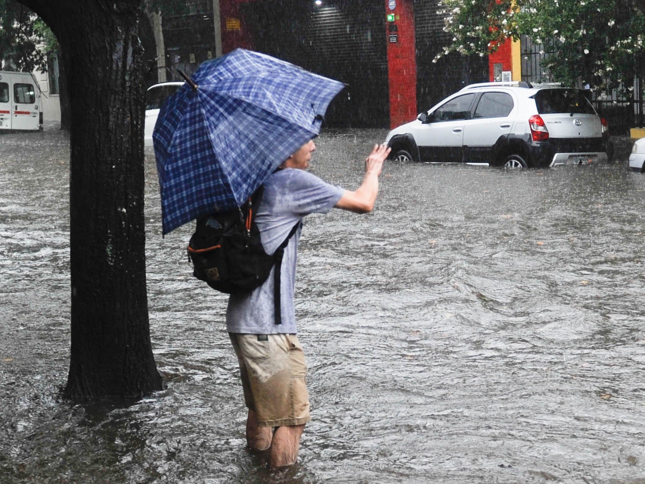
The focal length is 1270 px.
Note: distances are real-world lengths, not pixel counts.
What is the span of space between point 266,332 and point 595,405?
6.58 feet

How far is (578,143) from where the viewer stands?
20115mm

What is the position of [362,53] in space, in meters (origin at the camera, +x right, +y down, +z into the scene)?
(1.06, -4.95, 33.35)

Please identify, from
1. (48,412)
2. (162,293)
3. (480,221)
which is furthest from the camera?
(480,221)

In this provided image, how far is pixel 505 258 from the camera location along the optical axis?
11.4 m

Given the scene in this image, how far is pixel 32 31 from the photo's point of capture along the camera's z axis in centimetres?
3475

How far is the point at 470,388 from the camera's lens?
695 cm

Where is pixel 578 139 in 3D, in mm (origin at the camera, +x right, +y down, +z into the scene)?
(4107, -1645, 20131)

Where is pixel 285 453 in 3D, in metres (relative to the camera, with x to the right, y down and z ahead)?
(-0.16, 0.94, 5.67)

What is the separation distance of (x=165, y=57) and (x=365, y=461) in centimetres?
3322

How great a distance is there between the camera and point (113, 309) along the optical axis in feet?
21.9

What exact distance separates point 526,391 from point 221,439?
5.59ft

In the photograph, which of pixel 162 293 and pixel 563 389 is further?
pixel 162 293

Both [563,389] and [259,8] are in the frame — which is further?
[259,8]

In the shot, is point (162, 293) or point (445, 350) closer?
point (445, 350)

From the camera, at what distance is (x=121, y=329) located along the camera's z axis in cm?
671

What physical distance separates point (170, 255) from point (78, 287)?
18.4ft

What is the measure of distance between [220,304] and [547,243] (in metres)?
3.82

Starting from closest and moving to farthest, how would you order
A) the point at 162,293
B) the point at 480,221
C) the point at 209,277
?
1. the point at 209,277
2. the point at 162,293
3. the point at 480,221

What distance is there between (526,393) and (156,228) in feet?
27.4

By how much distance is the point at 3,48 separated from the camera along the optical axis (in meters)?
36.2

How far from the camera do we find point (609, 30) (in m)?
21.6

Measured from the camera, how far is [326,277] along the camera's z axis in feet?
35.6
